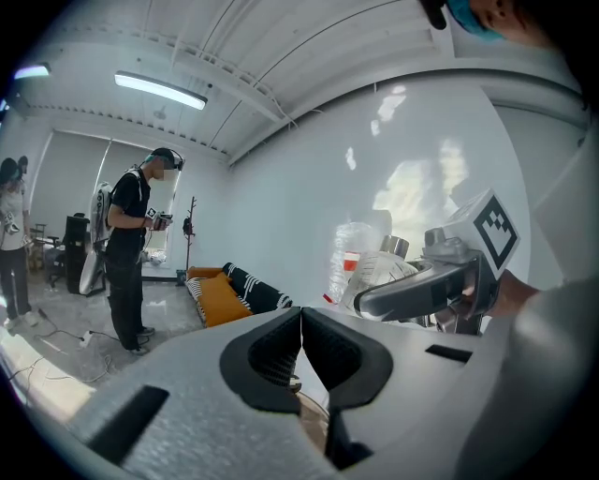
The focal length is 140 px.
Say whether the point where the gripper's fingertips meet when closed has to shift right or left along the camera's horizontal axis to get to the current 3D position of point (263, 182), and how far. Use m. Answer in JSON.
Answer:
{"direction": "left", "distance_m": 0.521}

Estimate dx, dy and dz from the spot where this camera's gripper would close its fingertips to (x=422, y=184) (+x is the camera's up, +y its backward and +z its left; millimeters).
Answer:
(389, -583, -775)

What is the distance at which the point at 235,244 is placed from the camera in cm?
231.3

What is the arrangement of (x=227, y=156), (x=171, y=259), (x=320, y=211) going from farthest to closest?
(x=227, y=156)
(x=171, y=259)
(x=320, y=211)

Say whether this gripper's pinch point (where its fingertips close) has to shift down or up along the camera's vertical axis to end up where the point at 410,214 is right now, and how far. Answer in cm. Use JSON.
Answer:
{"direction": "up", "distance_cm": 19.7}

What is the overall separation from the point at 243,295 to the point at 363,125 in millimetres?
2283

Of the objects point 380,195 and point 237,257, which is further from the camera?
point 237,257

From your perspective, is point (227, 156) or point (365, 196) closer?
point (365, 196)

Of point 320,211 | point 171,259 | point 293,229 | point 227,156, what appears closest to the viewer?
point 320,211

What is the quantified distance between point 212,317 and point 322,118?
2.32 m

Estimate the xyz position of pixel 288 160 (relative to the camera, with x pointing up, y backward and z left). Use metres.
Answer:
(0.957, -1.642, 0.122)

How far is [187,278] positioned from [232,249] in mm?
923

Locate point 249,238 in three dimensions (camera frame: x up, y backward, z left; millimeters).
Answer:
(-19, -2000, 715)

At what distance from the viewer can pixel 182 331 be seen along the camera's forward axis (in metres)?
1.18

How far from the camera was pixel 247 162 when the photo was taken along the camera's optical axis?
2498 millimetres

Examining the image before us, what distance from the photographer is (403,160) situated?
0.78 metres

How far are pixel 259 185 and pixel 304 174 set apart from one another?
89.3 cm

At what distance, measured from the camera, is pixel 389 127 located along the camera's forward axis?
2.763ft

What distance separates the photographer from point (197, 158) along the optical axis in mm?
2519

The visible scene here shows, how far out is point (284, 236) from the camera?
1.50 m

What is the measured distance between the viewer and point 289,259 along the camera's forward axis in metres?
1.41

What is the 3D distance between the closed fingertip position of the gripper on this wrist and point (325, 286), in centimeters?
105.6

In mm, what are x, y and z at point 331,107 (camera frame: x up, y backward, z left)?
(1501, -1270, -384)

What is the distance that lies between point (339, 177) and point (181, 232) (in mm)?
3059

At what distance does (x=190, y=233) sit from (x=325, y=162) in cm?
261.0

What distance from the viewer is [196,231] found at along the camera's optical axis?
255.6 centimetres

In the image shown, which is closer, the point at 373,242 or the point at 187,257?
the point at 373,242
